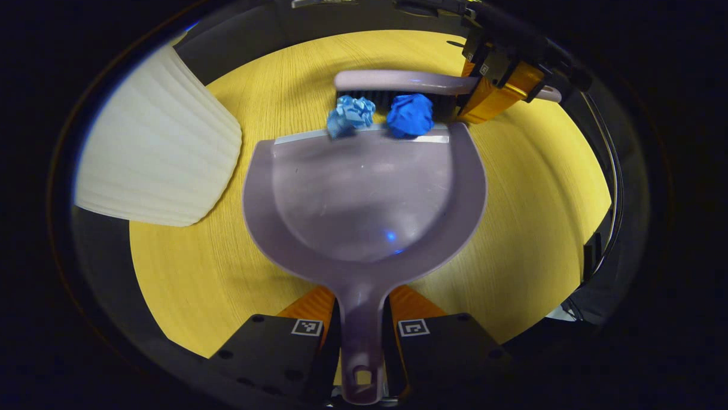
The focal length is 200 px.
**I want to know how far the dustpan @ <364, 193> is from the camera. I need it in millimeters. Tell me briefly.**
Looks like 154 millimeters.

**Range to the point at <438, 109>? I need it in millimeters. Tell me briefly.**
Close to 152 millimeters.

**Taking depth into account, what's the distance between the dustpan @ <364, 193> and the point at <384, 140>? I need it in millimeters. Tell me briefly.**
roughly 55 millimeters

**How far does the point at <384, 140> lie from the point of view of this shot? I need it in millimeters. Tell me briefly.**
Estimated at 158 millimeters.

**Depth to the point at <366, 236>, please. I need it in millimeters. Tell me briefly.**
Maybe 145 millimeters.

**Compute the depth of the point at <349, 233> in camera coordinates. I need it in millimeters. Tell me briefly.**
Maybe 147 millimeters.

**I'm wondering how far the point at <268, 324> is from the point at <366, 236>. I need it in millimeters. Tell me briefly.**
Approximately 100 millimeters.

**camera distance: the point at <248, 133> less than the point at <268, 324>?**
No.

